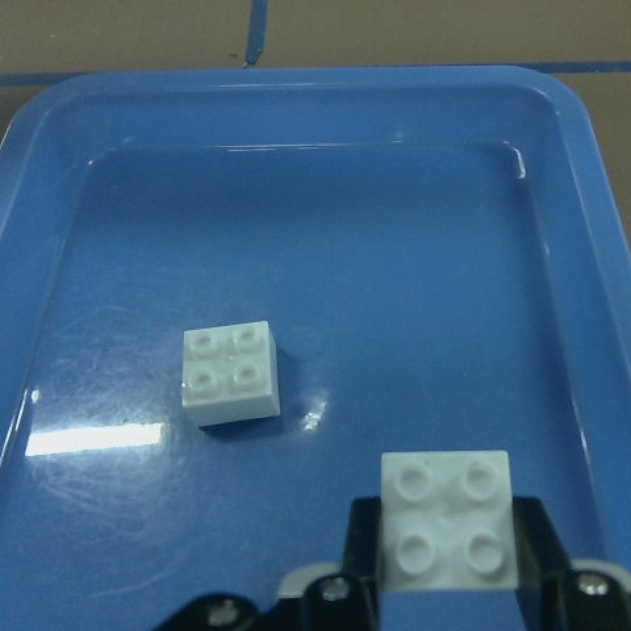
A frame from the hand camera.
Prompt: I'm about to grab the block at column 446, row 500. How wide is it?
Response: 3.1 centimeters

